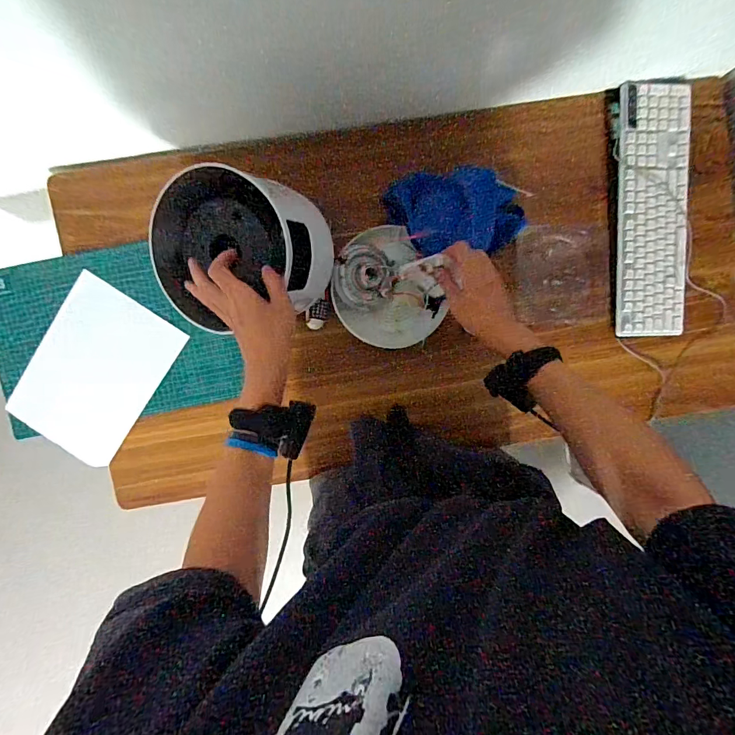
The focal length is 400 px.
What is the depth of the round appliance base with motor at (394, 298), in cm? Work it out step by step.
Endpoints: (352, 237), (415, 345)
Actual size ≈ 21.1 cm
Apparent size = √((415 − 352)² + (345 − 237)²) = 125 px
Depth = focal length × actual size / apparent size = 400 × 21.1 / 125 = 67.5 cm
